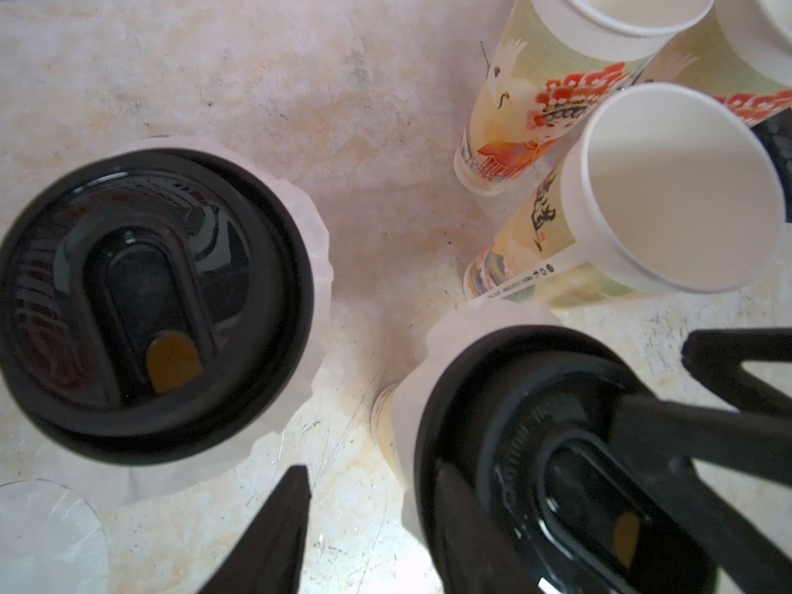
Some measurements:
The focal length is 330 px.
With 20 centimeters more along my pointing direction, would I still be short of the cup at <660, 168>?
No
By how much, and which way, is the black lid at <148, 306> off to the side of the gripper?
5.9 centimeters left
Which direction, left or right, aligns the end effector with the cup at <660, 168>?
Right
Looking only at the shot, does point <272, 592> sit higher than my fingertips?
No
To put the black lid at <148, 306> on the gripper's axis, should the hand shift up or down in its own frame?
Up
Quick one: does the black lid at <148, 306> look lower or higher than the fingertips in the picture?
Higher
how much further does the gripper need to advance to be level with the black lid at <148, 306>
1.6 centimeters
